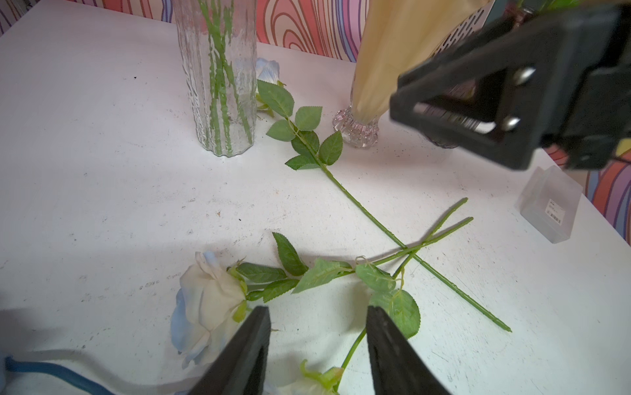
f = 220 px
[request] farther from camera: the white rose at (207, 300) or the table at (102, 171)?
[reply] the table
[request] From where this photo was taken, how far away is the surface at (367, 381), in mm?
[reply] 213 millimetres
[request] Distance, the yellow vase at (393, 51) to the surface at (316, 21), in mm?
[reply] 337 millimetres
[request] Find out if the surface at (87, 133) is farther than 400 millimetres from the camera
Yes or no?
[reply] no
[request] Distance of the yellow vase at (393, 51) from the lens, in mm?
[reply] 269 millimetres
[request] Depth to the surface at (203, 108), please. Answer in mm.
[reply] 248 millimetres
